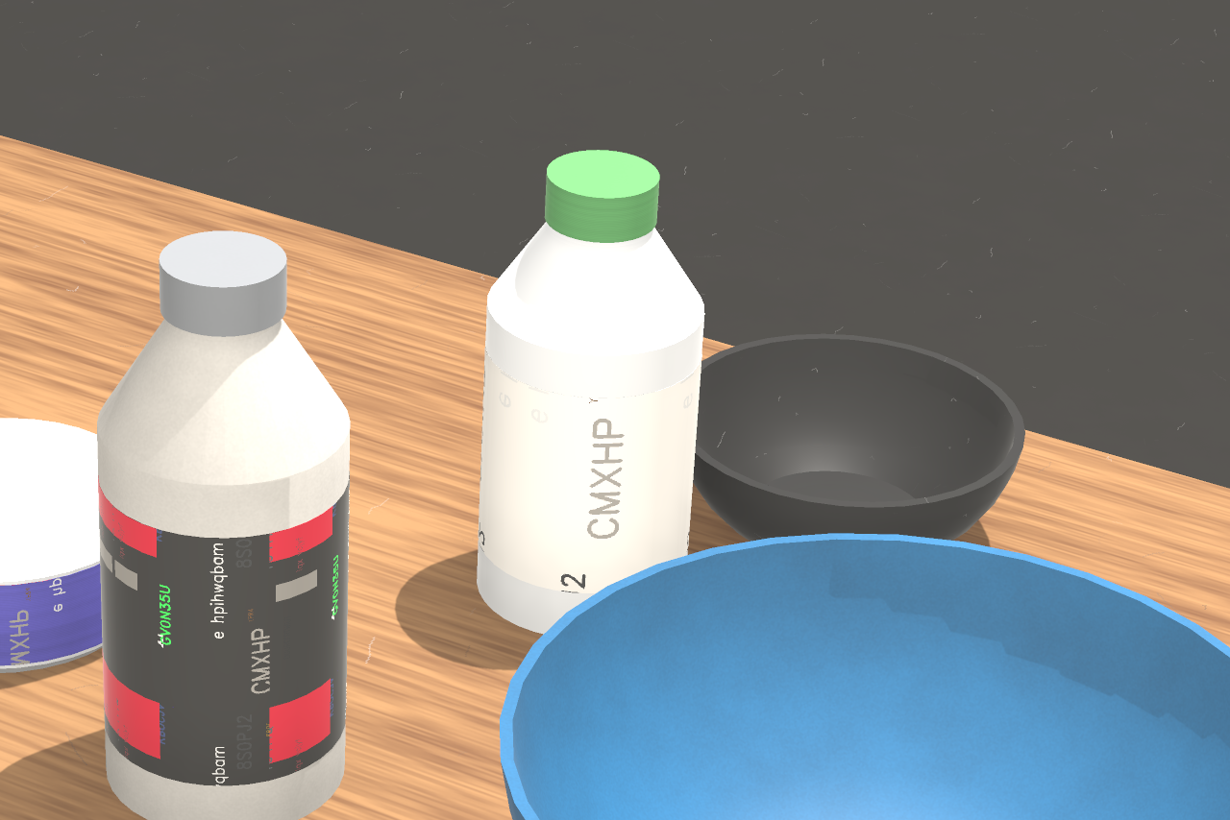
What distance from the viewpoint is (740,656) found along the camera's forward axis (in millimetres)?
851

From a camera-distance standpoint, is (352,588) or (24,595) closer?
(24,595)

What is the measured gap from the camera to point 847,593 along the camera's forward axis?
0.86m

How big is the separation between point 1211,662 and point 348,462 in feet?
0.70

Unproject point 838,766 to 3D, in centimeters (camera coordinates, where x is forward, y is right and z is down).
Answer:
(85.3, 5.6, 9.0)

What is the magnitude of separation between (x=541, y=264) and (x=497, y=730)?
124 millimetres

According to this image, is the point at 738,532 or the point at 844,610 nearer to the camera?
the point at 844,610

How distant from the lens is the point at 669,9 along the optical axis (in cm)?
301.2

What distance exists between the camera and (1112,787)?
0.83m

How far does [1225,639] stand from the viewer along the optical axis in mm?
947

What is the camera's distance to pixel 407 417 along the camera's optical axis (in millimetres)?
1034

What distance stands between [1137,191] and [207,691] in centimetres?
198.7

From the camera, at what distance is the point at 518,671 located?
0.79 meters

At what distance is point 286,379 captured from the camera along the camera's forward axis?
2.633 feet

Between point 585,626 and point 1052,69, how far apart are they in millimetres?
2182

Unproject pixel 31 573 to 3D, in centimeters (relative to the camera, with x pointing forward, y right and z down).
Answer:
(88.5, -15.3, 4.3)

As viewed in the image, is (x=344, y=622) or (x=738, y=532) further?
(x=738, y=532)
